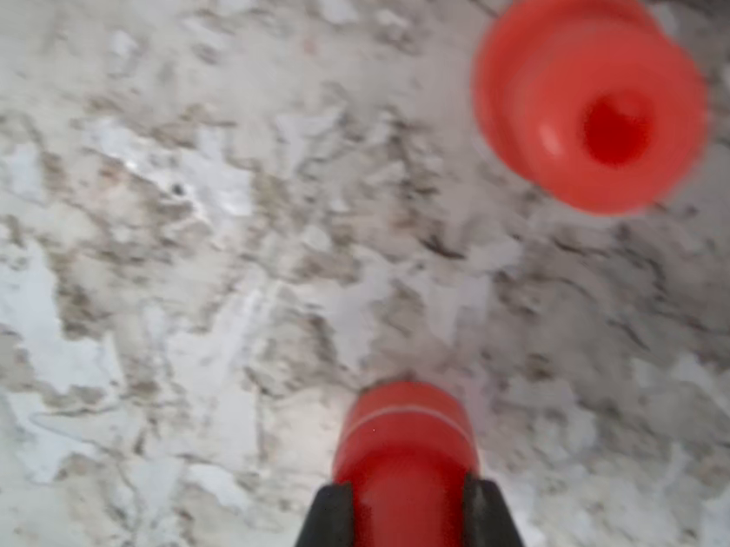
The spot at 58,377 is how far from the camera (mm)? Digits only. -> 125
Along the viewing direction, how far away is the spot at 133,73 (mm)? Digits only. -> 97
The spot at 32,82 — depth (mm)? Digits only. -> 100
how far away is the spot at 341,181 from the spot at 671,415
Measure in mm. Digits only. -> 73
What's the depth to the spot at 341,181 (mm)? Digits only. -> 100
Distance of the spot at 671,415 from camera < 70 millimetres? Return a boolean. -> false
Estimate the true distance between the spot at 129,317 and the spot at 58,377. Measure in mm. Digits only. -> 22
